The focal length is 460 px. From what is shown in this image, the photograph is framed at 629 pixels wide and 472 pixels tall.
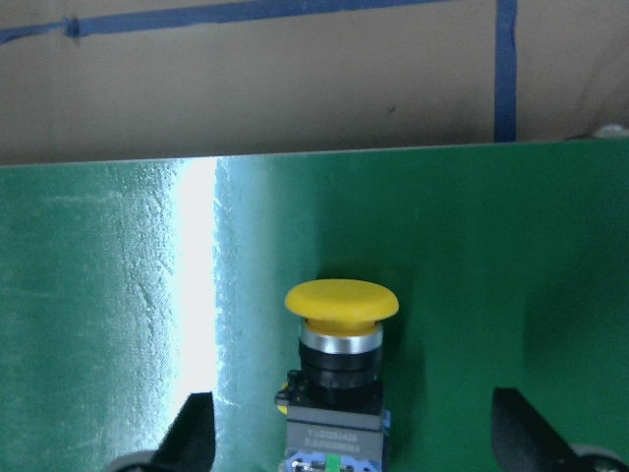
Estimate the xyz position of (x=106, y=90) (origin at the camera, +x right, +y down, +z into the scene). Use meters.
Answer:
(-0.110, -0.076, 0.240)

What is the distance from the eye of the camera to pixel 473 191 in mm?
154

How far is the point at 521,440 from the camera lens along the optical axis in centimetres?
12.3

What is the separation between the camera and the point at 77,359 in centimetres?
18.8

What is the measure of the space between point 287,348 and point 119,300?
70 mm

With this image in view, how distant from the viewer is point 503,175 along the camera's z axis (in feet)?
0.497

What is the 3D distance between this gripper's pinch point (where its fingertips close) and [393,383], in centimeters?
1.8

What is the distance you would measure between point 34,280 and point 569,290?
0.668ft

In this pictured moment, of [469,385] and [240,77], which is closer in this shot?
[469,385]

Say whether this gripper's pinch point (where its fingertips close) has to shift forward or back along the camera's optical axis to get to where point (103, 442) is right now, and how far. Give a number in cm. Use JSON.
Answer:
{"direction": "forward", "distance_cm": 3.0}

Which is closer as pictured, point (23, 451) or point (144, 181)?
point (144, 181)

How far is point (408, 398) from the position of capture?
0.546 ft

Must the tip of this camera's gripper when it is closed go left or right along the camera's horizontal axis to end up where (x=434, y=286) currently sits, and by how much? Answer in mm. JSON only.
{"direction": "right", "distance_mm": 30}

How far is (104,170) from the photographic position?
0.176 metres

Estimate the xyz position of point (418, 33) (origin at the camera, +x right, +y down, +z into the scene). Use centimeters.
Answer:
(4.7, -9.4, 21.2)

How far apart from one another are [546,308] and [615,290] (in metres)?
0.022

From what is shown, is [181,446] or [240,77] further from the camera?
[240,77]

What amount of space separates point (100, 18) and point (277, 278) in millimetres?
175

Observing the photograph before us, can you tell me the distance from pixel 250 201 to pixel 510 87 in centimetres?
13.1

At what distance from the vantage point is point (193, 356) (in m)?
0.179

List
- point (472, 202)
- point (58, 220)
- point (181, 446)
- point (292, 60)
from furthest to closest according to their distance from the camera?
point (292, 60), point (58, 220), point (472, 202), point (181, 446)

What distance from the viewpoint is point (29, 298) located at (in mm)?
189

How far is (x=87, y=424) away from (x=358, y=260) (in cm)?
13.4

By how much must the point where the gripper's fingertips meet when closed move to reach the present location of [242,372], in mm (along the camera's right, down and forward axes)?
(-40, -5, 16)

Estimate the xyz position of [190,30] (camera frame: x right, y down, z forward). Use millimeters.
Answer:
(-64, -103, 229)

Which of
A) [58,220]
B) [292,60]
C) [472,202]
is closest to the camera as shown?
[472,202]

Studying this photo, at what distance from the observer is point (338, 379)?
0.147 meters
